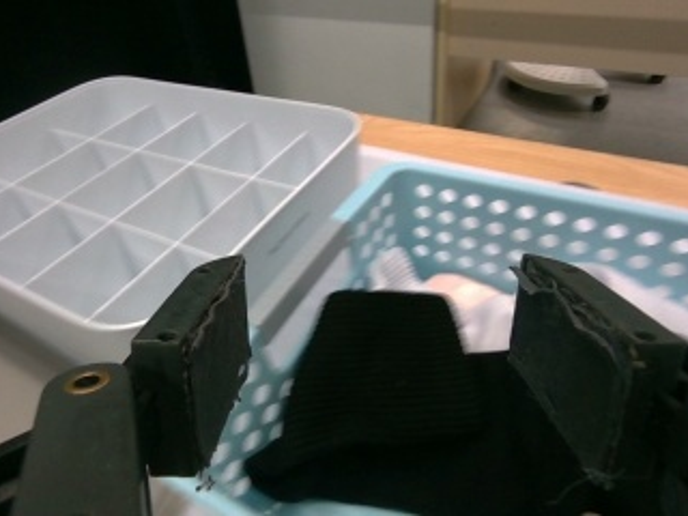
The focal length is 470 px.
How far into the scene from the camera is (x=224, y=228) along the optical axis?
1.052 ft

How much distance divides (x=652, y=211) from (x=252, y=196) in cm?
24.4

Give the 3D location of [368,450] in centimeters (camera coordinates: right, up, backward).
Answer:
(1.1, -8.6, -20.7)

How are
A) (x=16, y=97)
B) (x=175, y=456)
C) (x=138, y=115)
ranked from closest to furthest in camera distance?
1. (x=175, y=456)
2. (x=138, y=115)
3. (x=16, y=97)

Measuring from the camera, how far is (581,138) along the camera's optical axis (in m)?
1.556

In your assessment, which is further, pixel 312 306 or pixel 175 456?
pixel 312 306

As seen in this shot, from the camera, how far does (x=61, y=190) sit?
0.396 meters

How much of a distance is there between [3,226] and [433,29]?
129.9 cm

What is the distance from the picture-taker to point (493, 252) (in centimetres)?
28.2

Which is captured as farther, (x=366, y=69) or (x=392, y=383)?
(x=366, y=69)

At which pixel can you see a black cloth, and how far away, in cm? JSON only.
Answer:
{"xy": [385, 377], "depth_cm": 21.4}

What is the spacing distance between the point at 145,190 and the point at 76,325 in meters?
0.206

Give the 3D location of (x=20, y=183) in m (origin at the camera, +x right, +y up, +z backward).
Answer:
(-0.258, 0.059, -0.367)

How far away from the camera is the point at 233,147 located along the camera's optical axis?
0.398 metres

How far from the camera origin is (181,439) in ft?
0.231

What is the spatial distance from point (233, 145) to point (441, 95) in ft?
4.051

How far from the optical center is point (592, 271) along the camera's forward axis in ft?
0.820

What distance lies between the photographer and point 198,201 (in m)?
0.376
